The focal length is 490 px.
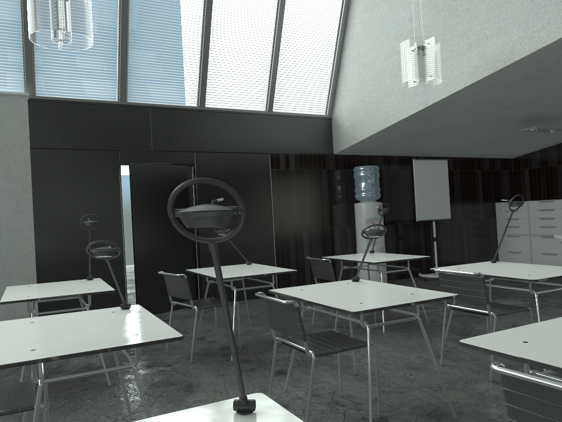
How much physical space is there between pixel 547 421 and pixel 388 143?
6.00 meters

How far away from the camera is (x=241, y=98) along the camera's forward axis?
659cm

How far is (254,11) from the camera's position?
20.8 ft

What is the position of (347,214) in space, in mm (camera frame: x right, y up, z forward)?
(995, -45, 7320)

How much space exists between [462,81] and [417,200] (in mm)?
2654

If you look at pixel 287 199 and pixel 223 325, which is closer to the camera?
pixel 223 325

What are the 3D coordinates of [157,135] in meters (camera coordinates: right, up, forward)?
(-1.53, 0.93, 6.03)

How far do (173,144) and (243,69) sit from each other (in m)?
1.40

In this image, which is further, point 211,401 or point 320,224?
point 320,224

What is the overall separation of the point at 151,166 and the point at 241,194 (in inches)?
50.5

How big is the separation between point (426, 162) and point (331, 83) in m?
1.95

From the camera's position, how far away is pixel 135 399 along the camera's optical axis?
3.11 m

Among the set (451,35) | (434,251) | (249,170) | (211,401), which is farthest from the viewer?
(434,251)

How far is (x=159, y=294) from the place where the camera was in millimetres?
5871

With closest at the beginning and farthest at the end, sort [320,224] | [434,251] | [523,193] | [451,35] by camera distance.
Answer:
[451,35], [320,224], [434,251], [523,193]

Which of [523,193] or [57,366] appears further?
[523,193]

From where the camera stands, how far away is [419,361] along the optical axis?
359 centimetres

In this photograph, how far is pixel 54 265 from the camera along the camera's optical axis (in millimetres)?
5449

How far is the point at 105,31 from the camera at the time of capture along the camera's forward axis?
5.60m

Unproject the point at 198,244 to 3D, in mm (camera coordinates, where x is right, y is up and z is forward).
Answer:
(-1056, -427, 6264)

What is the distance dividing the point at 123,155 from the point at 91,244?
3.94m

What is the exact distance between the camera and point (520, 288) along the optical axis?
3.28 metres

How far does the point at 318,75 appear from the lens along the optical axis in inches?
276
